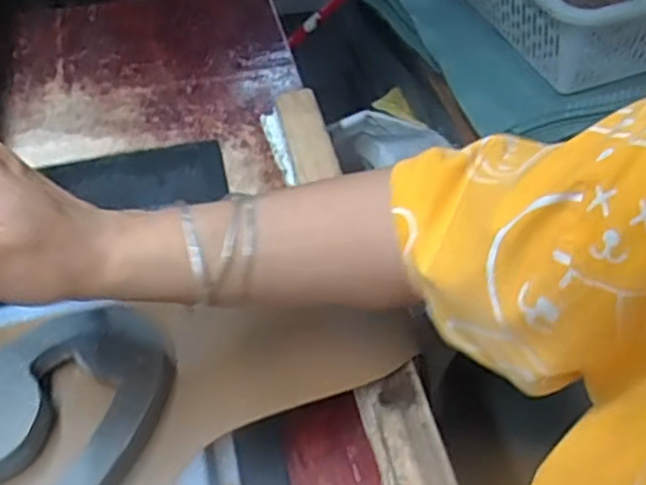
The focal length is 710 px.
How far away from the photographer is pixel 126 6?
2.540 feet

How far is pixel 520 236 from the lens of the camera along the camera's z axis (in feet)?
0.901

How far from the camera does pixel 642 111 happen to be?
265 mm

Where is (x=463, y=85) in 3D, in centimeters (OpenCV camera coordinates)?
(21.8, -24.5, 108.3)

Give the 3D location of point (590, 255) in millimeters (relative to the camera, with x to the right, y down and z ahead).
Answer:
(99, 5, 252)

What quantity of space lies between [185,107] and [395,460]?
0.392m

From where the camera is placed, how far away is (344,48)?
1.476m

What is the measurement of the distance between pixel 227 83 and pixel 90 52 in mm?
147

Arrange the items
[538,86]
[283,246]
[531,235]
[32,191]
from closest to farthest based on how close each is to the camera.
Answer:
[531,235] → [32,191] → [283,246] → [538,86]

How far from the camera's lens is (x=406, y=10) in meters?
1.298

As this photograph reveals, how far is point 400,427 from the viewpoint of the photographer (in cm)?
41.9

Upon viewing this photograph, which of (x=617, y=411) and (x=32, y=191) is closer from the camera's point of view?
(x=617, y=411)

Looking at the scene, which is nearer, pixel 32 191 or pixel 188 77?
pixel 32 191

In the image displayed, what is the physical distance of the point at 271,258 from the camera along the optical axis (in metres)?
0.347

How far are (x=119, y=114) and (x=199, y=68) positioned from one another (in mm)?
92

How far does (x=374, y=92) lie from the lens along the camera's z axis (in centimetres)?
151.1

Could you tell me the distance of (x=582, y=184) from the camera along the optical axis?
0.838ft

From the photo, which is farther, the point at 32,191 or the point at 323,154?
the point at 323,154

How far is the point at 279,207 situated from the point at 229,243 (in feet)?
0.102

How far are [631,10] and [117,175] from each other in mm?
690

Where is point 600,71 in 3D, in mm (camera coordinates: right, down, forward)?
(415, -256, 1025)

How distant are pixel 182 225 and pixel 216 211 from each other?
1.9 cm

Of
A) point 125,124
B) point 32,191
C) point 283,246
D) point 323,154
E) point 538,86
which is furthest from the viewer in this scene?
point 538,86
